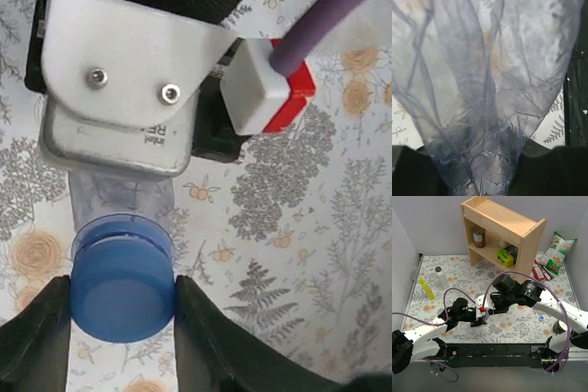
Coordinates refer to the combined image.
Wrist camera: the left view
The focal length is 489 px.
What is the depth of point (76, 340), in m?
0.414
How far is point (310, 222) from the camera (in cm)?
44.7
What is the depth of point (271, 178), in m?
0.426
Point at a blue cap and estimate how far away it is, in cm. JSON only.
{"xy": [123, 292], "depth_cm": 13.7}
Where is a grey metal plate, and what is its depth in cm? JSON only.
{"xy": [128, 83], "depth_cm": 12.7}
